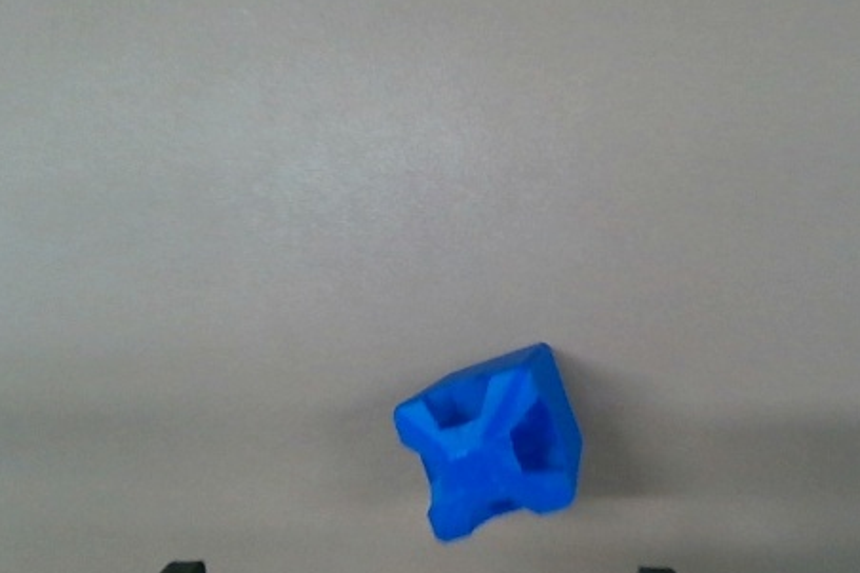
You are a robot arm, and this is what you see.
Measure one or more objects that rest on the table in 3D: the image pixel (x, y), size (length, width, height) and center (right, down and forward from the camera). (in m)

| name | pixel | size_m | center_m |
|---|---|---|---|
| blue plastic cube | [497, 436] | [0.049, 0.048, 0.087] | [0.026, 0.050, 0.261] |

